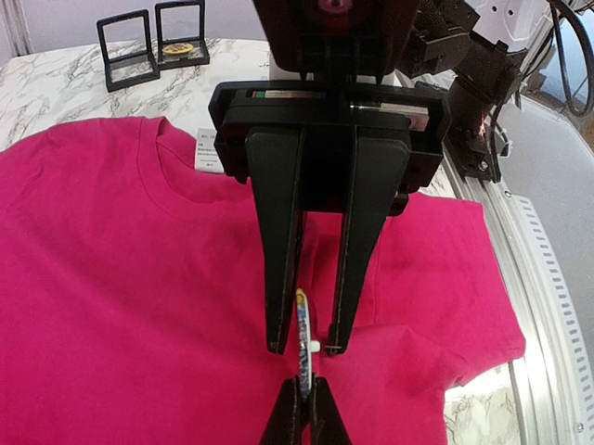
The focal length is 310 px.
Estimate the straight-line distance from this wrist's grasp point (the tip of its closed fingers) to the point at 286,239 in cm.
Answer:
5.1

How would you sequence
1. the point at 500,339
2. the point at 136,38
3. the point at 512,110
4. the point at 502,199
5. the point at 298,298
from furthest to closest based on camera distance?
the point at 512,110 > the point at 136,38 > the point at 502,199 > the point at 500,339 > the point at 298,298

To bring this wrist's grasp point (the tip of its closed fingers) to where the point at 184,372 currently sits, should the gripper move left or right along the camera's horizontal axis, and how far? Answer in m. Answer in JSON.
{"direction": "left", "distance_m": 0.071}

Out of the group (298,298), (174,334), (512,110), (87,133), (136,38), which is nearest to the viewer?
(298,298)

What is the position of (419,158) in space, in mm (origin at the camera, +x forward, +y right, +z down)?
(128, 51, -31)

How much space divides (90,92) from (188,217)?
0.833 ft

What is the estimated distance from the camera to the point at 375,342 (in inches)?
6.72

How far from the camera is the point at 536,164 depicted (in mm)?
392

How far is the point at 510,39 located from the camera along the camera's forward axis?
0.764 ft

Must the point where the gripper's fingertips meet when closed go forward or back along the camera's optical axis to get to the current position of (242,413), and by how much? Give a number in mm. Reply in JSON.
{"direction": "forward", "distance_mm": 63}

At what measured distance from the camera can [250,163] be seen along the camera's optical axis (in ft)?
0.35

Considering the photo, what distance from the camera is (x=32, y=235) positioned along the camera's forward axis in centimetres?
18.7

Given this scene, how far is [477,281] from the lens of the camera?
0.24m

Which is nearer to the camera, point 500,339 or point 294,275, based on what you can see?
point 294,275

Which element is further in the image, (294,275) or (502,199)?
(502,199)

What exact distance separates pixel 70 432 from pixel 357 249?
7.84 inches

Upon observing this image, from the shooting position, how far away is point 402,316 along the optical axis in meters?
0.21

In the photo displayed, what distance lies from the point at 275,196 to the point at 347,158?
36mm

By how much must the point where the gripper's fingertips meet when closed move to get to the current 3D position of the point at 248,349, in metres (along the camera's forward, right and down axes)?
(0.086, -0.034, 0.021)

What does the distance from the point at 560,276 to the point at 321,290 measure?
0.956 feet

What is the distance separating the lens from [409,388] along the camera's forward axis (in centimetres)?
17.2

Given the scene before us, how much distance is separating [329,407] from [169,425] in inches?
5.02

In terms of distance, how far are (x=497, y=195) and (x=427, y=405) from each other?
26.3 centimetres

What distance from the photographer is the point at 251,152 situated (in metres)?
0.11

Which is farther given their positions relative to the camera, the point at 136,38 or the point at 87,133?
the point at 136,38

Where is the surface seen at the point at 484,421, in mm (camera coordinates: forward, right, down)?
(176, 135, 143)

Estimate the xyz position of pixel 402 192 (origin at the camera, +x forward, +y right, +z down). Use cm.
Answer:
(15.1, 5.0, -1.8)
